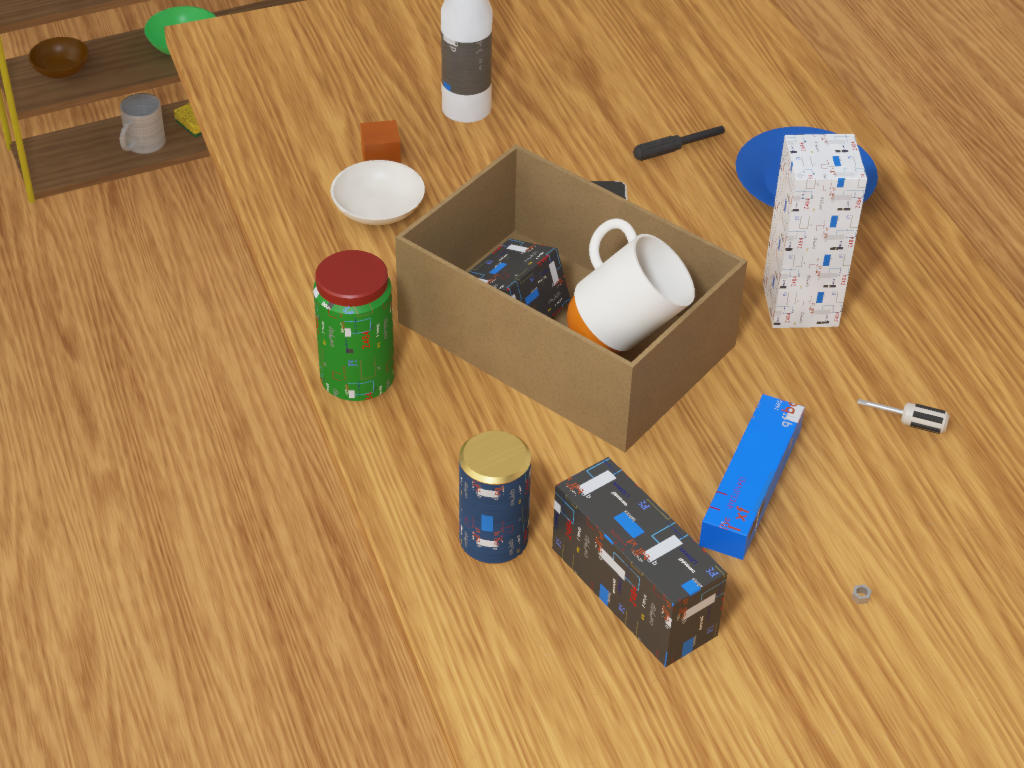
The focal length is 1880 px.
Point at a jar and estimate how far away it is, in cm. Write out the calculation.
Location: (354, 325)
Opposite edges: (350, 250), (356, 400)
Apparent size = sqrt((356 - 350)^2 + (400 - 250)^2) = 150 px
True size: about 15.7 cm
Distance = focal length * true size / apparent size = 1880 * 15.7 / 150 = 196.8 cm
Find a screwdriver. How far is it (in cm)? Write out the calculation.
Location: (916, 415)
Opposite edges: (857, 401), (947, 423)
Apparent size = sqrt((947 - 857)^2 + (423 - 401)^2) = 93 px
True size: about 9.3 cm
Distance = focal length * true size / apparent size = 1880 * 9.3 / 93 = 188.0 cm
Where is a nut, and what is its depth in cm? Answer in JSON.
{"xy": [861, 590], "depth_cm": 176.2}
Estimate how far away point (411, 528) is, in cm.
181.1
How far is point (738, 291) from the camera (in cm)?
193.2
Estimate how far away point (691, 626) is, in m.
1.681
